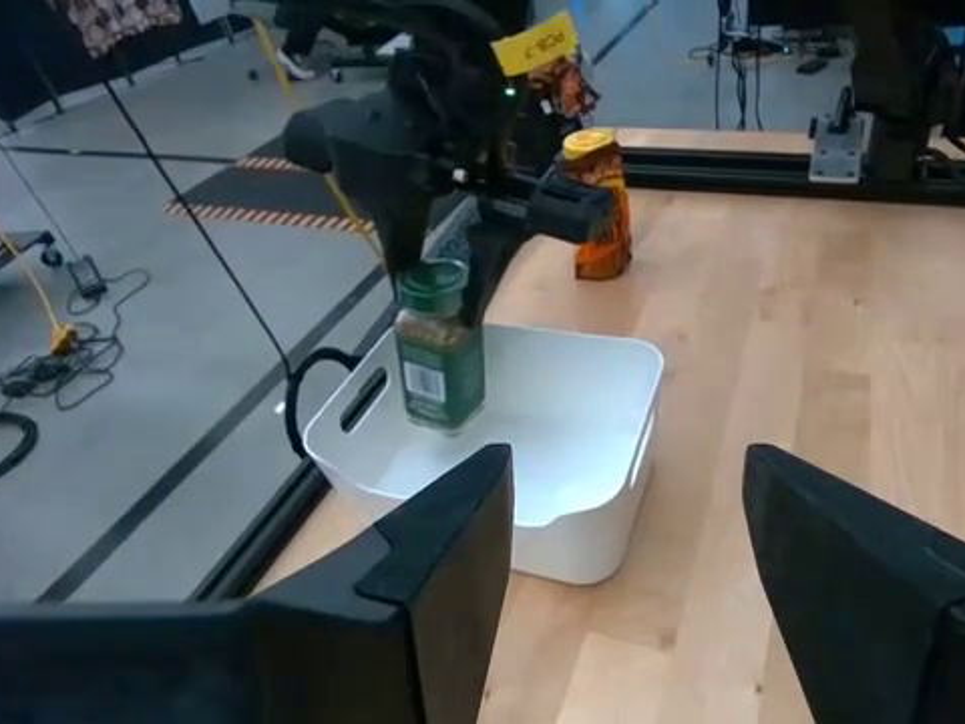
Based on this wrist cam shot, is the green-lidded jar at pixel (x=441, y=346) left of where the TCP is now? True or false?
Answer:
true
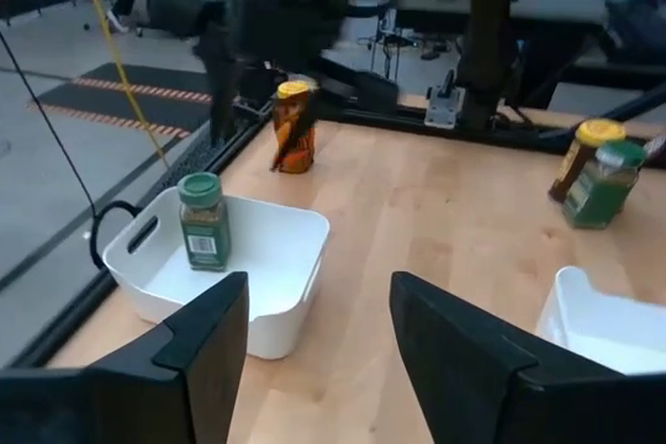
Based on this wrist cam shot, is the green-lidded jar left of where the TCP is now? True or false?
Answer:
true
